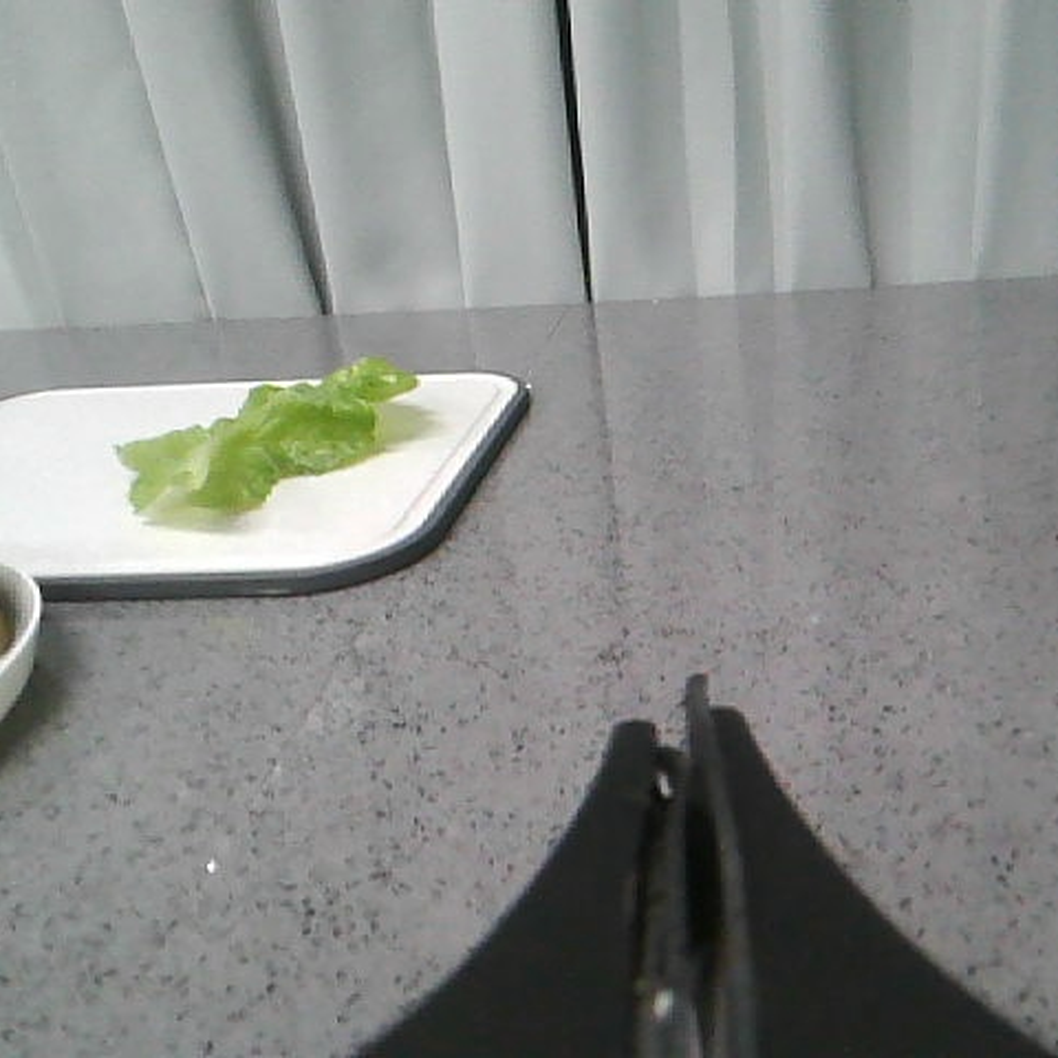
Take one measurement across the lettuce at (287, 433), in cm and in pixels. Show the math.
Actual size ~ 13.4 cm
Edge pixels: (130, 501), (415, 378)
Size in pixels = sqrt((415 - 130)**2 + (501 - 378)**2) = 310 px
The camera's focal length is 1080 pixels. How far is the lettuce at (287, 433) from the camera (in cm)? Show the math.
Distance = focal length * actual size / size in pixels = 1080 * 13.4 / 310 = 46.7 cm
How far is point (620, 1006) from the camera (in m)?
0.065
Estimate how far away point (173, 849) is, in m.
0.264
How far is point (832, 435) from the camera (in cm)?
49.6
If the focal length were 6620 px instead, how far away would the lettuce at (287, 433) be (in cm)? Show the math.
Distance = focal length * actual size / size in pixels = 6620 * 13.4 / 310 = 286.2 cm
